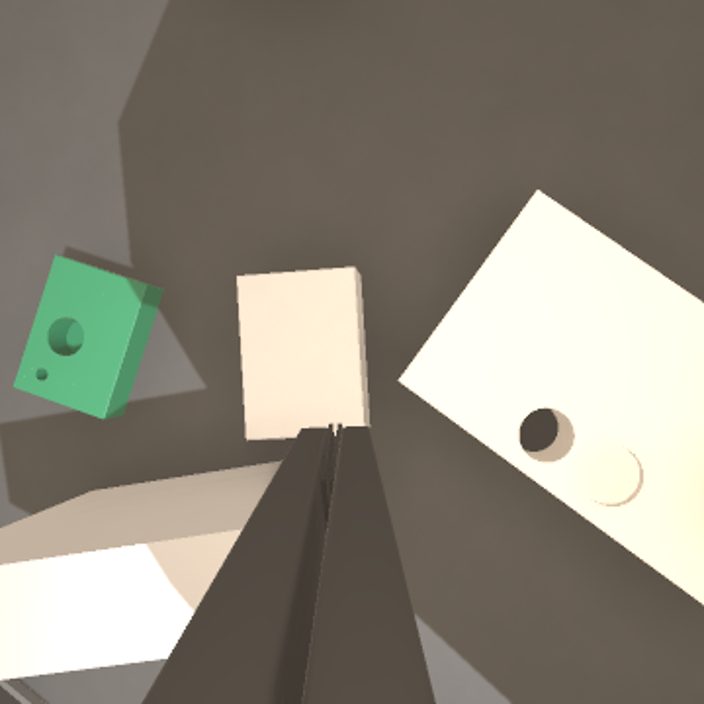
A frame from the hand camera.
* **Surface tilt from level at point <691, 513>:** 0°
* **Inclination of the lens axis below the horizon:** 81°
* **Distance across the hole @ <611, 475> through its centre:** 0.031 metres
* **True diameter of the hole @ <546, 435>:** 0.028 metres
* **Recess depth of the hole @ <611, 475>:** 0.004 metres
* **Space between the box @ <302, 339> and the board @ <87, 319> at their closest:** 0.056 metres
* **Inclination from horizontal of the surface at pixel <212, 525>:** 89°
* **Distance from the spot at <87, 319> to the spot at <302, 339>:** 0.129 metres
